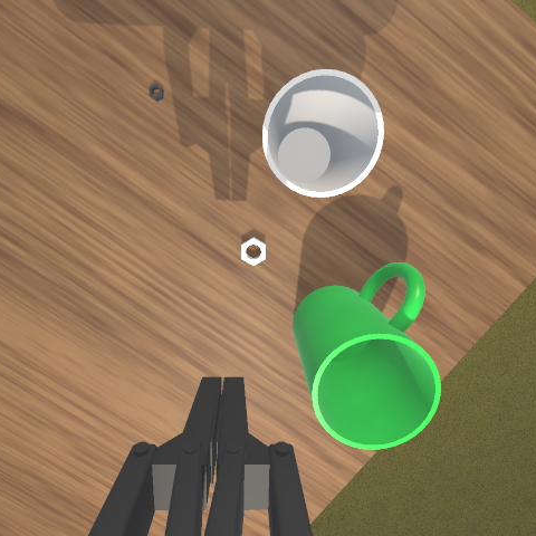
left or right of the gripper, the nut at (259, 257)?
right
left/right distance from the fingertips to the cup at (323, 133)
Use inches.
3 inches right
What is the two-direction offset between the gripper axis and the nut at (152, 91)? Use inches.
2 inches left, 6 inches up
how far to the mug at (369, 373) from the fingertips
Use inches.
6 inches
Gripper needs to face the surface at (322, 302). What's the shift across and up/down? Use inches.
3 inches right, 0 inches up
